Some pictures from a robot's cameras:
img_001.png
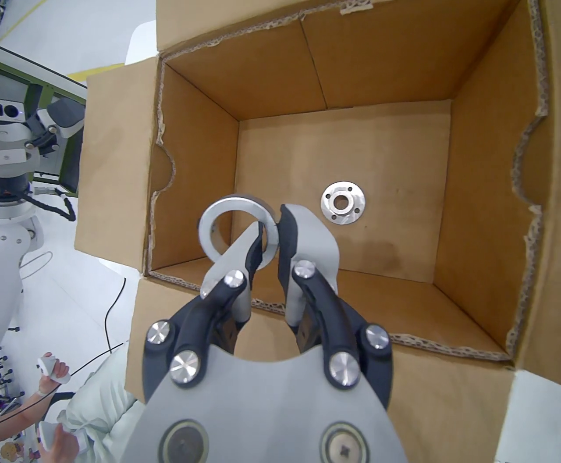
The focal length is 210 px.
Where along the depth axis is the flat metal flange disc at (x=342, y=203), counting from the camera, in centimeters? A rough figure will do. Depth: 28 cm.
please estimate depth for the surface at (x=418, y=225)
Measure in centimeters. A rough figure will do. Around 25 cm.
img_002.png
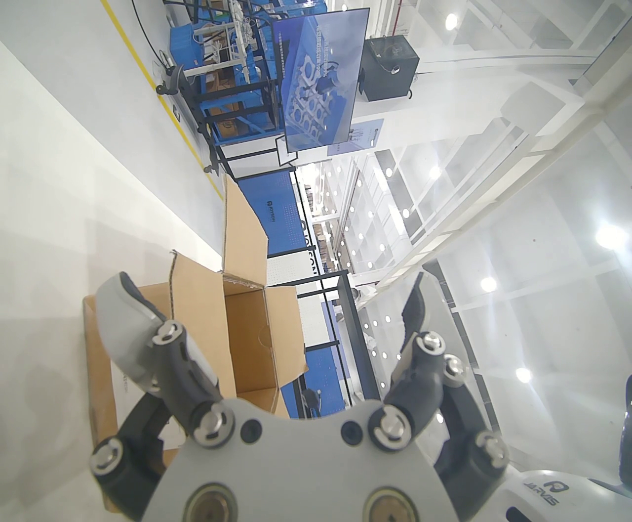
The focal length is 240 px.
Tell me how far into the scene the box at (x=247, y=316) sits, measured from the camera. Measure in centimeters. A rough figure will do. Close to 50 cm.
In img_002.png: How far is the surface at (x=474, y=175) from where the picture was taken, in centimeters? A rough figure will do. 419 cm from the camera.
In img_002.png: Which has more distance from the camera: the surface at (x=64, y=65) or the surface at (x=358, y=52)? That would be the surface at (x=358, y=52).
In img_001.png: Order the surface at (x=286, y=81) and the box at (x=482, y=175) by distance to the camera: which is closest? The closer one is the box at (x=482, y=175).
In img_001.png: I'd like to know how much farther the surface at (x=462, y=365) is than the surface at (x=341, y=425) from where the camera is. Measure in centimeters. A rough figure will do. The surface at (x=462, y=365) is farther by 6 cm.
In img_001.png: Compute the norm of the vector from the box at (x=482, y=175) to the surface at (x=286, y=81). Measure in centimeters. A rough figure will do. Roughly 21 cm.
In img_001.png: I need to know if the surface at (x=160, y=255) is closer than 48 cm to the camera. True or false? True.
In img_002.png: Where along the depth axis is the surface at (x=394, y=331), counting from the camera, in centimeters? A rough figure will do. I'd estimate 641 cm.
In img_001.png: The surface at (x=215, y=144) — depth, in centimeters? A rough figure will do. Depth: 30 cm.
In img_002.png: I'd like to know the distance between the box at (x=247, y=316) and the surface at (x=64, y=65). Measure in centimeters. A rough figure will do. Close to 141 cm.
